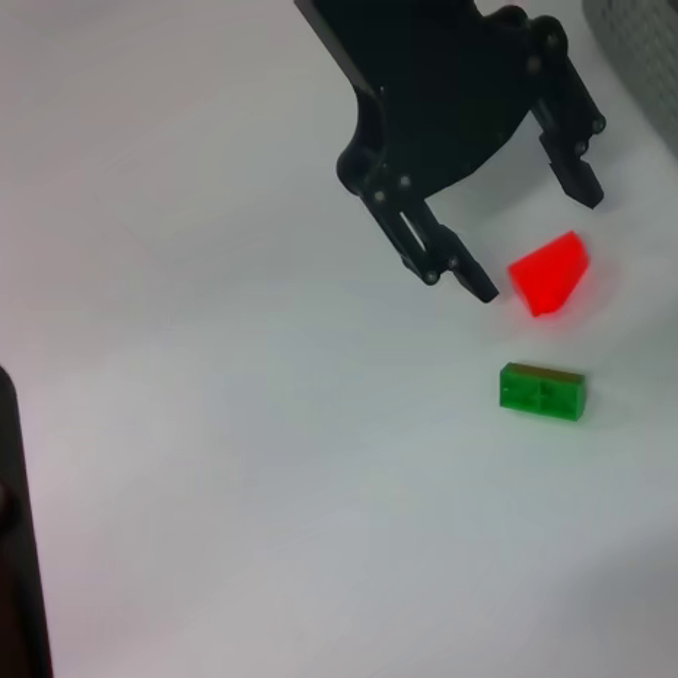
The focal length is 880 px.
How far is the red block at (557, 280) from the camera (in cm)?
35.5
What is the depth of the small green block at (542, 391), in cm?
33.8
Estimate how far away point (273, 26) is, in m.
0.512
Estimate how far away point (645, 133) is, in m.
0.399
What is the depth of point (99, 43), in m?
0.549
